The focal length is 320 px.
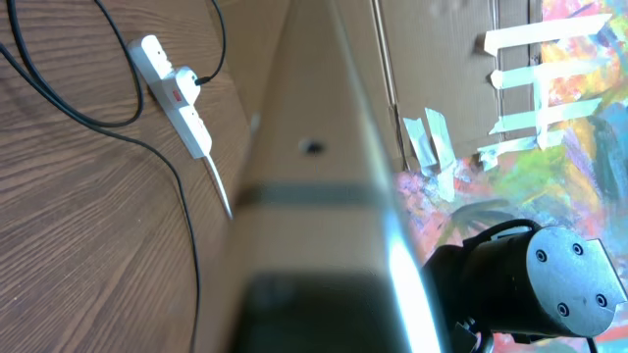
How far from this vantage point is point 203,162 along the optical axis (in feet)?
1.957

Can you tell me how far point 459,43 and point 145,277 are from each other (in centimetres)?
93.3

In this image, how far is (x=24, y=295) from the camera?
240 millimetres

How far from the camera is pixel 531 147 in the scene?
1.007 metres

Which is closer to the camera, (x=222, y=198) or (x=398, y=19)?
(x=222, y=198)

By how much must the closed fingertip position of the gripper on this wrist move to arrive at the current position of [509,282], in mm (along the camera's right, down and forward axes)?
(109, 25, 80)

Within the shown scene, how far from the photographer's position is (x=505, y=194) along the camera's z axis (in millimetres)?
1078

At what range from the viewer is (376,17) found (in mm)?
860

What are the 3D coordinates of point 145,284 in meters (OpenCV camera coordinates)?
(-0.198, 0.126, 0.369)

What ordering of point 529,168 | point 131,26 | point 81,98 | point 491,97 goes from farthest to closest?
point 529,168
point 491,97
point 131,26
point 81,98

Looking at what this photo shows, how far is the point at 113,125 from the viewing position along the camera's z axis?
38.1 cm

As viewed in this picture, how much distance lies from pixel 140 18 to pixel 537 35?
0.981 meters

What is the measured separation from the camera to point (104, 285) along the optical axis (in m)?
0.313

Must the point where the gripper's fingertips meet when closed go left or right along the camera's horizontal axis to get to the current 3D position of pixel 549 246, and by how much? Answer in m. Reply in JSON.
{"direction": "right", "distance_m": 0.132}

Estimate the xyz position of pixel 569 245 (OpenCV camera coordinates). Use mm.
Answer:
(145, 39, 179)

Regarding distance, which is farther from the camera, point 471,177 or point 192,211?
point 471,177

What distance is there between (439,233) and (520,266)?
1044 mm

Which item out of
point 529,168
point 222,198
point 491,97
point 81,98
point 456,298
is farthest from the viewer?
point 529,168

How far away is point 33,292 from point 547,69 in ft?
3.881

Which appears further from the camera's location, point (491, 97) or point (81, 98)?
point (491, 97)

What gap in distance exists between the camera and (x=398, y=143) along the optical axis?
100.4 cm

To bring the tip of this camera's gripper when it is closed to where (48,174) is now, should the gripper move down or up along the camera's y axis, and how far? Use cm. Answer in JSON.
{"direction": "up", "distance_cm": 3.7}

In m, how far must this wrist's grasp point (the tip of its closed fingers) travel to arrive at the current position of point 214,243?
0.502

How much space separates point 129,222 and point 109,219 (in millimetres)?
30

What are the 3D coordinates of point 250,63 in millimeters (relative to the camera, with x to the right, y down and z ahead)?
(-181, -321, 894)

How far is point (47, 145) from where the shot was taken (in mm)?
290

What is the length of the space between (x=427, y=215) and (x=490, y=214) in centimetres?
22.1
